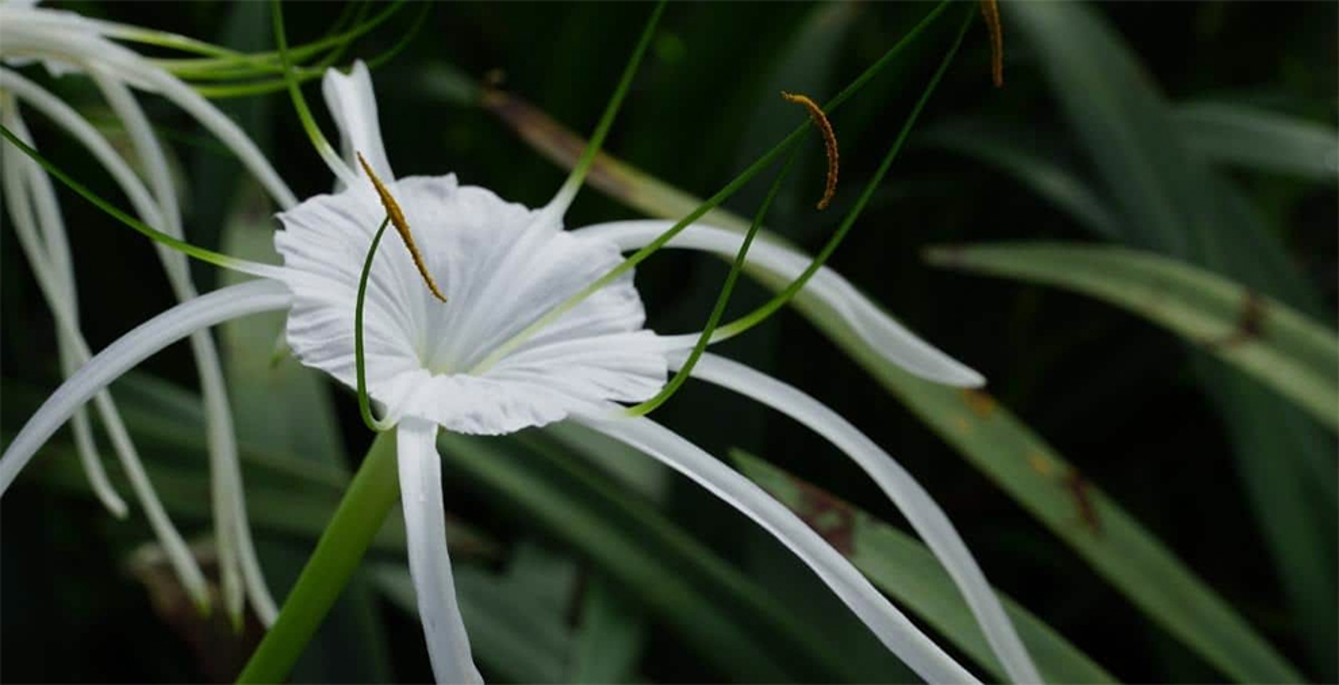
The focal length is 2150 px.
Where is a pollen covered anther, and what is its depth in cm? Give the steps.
Position in the image: (401, 228)
Opposite edges: (360, 152), (442, 301)
Span in the image = sqrt((442 - 360)^2 + (301 - 152)^2) = 170 px
Actual span: about 1.8 cm
Depth = focal length * actual span / span in the image = 2150 * 1.8 / 170 = 22.8 cm
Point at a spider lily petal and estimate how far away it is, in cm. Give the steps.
Position in the image: (203, 354)
Opposite edges: (106, 69), (240, 617)
Span in the image = sqrt((240 - 106)^2 + (617 - 69)^2) = 564 px
Actual span: about 8.0 cm
Depth = focal length * actual span / span in the image = 2150 * 8.0 / 564 = 30.5 cm
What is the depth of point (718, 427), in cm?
44.5
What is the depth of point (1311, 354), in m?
0.41
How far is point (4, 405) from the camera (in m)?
0.42
